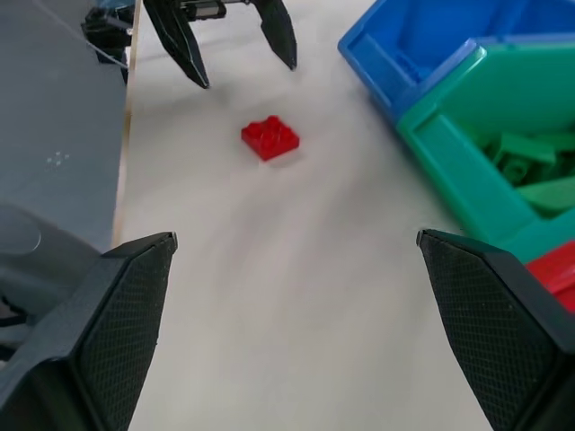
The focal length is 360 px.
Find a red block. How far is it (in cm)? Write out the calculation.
Location: (270, 138)
Endpoints: (254, 122), (285, 153)
Size in pixels = sqrt((285 - 254)^2 + (153 - 122)^2) = 44 px
Real size: about 3.3 cm
Depth = focal length * real size / size in pixels = 360 * 3.3 / 44 = 27.0 cm
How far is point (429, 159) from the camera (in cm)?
21.8
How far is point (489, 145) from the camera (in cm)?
24.1
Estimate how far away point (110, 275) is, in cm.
6.9
